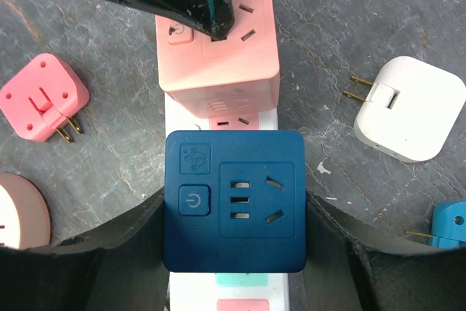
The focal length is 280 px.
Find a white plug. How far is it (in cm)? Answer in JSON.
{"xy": [413, 107], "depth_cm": 18.8}
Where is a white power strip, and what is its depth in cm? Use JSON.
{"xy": [221, 120], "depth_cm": 18.9}
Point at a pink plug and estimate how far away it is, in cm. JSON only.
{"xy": [41, 97], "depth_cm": 22.9}
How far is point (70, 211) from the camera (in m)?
0.234
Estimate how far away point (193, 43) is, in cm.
13.5
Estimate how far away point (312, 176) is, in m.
0.209
